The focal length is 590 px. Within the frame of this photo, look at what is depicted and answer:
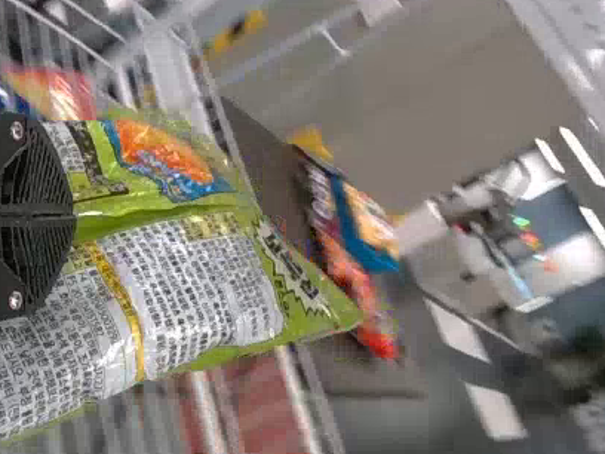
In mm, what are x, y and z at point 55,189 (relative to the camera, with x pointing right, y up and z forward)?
(-67, 10, 155)

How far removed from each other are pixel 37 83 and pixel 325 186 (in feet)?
3.79

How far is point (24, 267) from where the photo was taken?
14.2cm

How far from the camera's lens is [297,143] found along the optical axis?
188.4 cm

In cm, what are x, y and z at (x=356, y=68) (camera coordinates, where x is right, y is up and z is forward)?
(17.0, 50.3, 185.6)

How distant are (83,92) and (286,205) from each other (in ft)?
3.02

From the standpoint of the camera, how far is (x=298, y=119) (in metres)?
1.92

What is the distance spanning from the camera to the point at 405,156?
6.848ft

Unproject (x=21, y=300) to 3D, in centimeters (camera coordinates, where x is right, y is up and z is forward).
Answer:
(-6.9, -1.8, 14.0)

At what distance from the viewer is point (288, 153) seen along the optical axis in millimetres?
1680

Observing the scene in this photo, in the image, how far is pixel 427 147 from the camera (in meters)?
2.08

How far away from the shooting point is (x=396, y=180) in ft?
7.22

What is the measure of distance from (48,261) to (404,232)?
2586mm

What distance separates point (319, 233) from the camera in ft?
4.92

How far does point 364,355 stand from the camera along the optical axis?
53.77 inches
